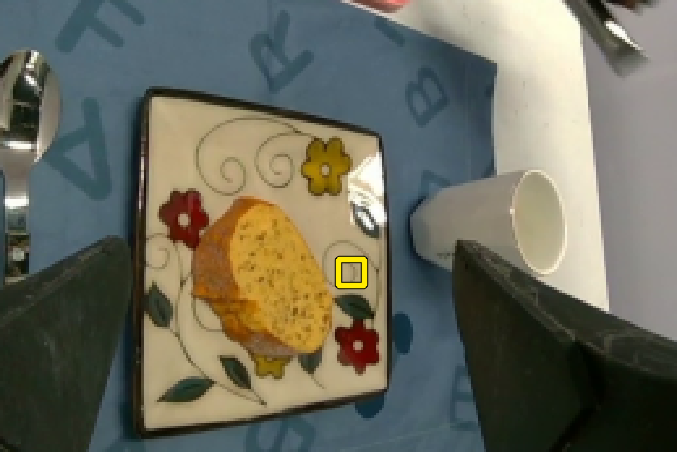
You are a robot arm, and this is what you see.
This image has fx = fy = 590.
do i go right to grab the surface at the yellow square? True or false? true
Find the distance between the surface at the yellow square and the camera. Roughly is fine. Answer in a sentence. The surface at the yellow square sits about 18 in away.
